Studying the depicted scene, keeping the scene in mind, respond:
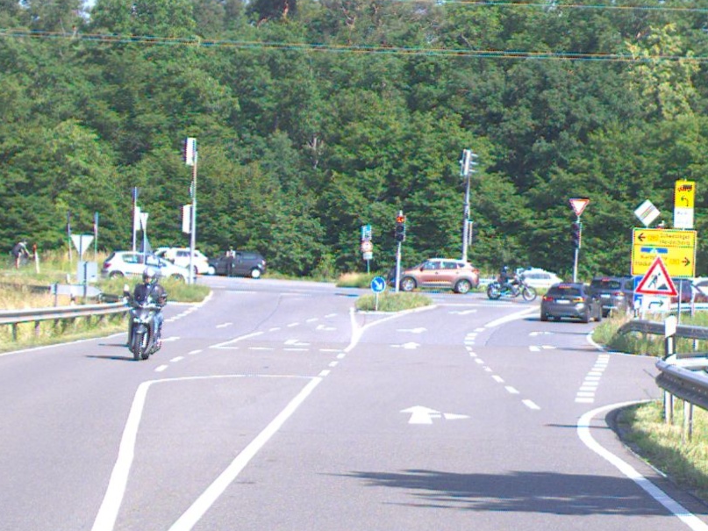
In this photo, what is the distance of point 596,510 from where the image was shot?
20.5m

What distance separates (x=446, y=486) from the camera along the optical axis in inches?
895

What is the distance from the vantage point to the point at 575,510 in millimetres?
20470

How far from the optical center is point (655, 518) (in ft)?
65.0

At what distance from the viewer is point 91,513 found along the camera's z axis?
19.7 metres

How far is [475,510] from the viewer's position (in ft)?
66.8

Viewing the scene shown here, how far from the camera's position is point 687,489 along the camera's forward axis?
22822mm

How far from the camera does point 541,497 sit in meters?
21.8

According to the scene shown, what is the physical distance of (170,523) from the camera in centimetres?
1898
